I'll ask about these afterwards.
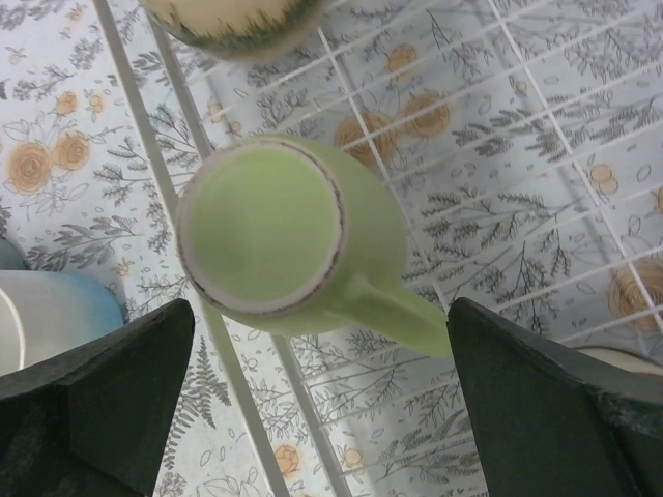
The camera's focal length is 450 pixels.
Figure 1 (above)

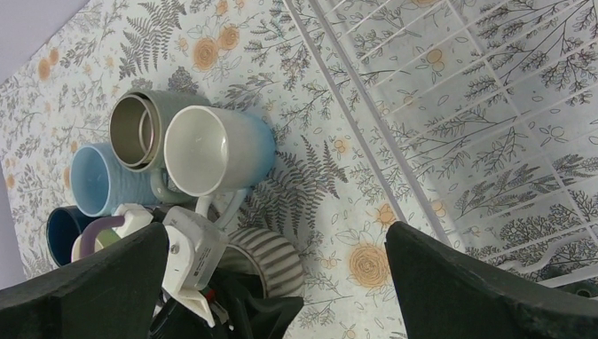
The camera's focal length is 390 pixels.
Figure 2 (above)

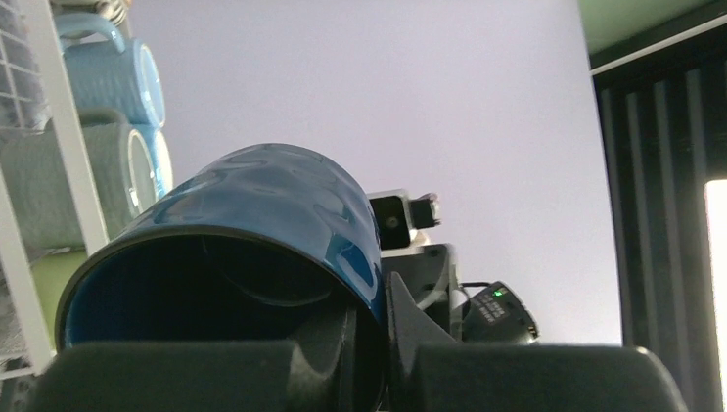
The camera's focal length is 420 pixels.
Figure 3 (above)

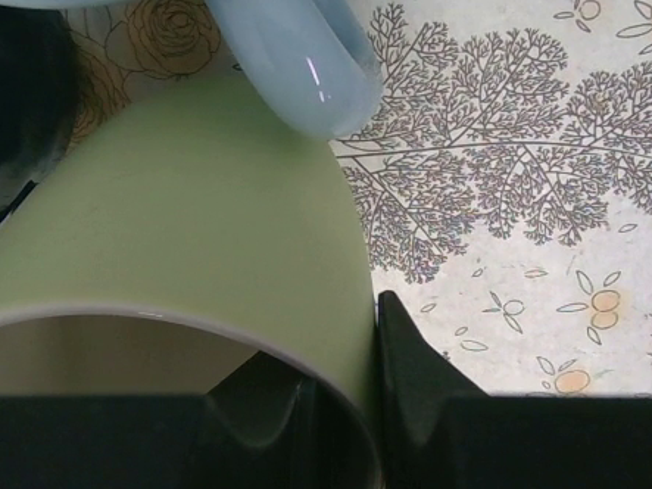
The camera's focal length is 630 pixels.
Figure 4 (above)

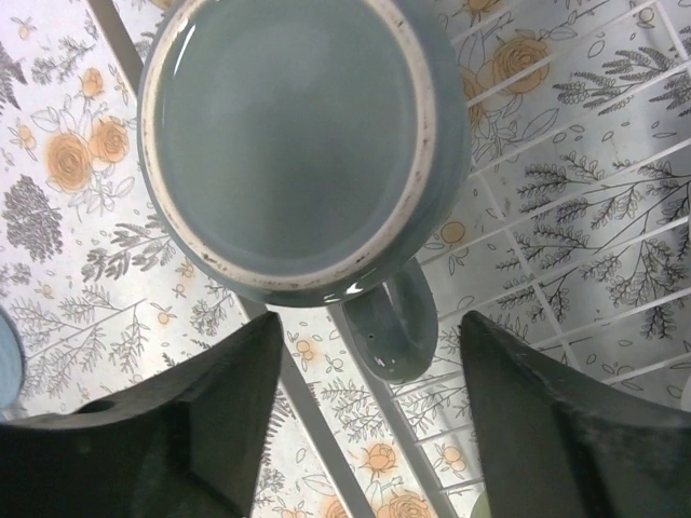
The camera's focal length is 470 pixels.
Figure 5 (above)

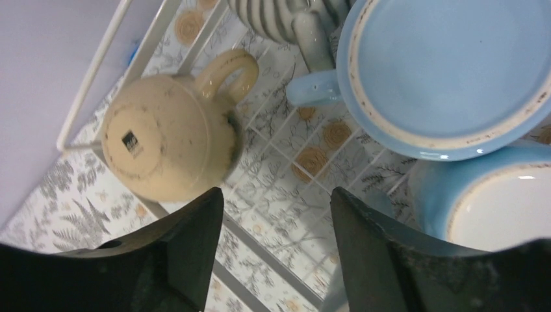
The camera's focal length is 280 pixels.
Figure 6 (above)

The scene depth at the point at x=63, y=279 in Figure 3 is 33.2 cm.
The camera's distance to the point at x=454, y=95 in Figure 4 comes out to 18.3 cm.
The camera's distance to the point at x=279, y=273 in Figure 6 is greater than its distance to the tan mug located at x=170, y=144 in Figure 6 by 13.6 cm.
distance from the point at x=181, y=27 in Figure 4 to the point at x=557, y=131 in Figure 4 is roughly 11.4 cm
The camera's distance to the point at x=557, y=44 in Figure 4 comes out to 17.3 cm.
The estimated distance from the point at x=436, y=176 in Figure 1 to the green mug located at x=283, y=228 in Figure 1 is 16.5 cm.
